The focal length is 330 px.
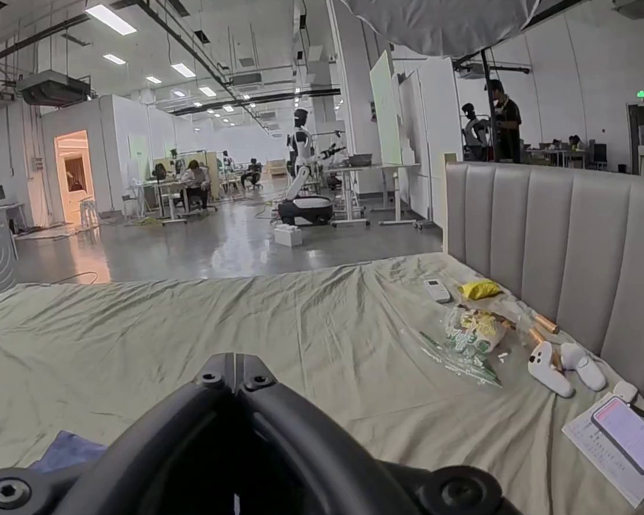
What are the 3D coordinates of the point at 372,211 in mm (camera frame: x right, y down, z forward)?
(767, -673, 4942)

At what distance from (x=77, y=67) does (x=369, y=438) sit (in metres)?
9.07

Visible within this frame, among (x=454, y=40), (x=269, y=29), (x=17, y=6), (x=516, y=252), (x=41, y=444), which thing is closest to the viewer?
(x=41, y=444)

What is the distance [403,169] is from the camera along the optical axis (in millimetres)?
4567

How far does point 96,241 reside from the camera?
14.670 ft

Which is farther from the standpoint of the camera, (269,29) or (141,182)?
(269,29)

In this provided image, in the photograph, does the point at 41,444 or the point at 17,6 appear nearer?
the point at 41,444

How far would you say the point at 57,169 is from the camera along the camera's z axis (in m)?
5.71

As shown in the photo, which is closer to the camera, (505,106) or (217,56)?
(505,106)

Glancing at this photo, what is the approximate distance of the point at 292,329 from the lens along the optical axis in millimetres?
827

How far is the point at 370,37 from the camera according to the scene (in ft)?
17.81

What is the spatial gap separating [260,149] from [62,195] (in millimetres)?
4935

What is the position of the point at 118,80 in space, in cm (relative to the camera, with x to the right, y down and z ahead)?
(-480.7, -433.7, 611.4)

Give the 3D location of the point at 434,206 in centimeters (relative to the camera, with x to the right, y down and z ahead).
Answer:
(126.3, -52.5, 355.9)

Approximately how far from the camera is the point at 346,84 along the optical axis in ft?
18.44

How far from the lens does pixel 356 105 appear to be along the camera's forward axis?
18.671 ft

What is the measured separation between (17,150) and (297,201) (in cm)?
687.9

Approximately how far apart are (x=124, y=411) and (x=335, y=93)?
25.616 feet

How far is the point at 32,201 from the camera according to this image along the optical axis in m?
5.39

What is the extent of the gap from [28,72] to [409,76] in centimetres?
812.0

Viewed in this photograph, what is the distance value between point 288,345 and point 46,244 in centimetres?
589.3

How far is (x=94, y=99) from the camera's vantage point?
18.665 ft

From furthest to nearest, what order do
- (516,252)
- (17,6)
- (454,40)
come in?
(17,6), (454,40), (516,252)
